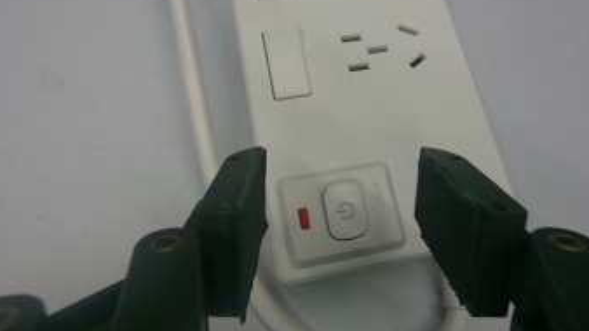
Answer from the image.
real length of the power button?
I'd say 0.7 inches.
What's the grasp width for the power button?
0.5 inches wide.
Where along the depth axis is the power button, counting from the camera?
Roughly 4.9 inches.
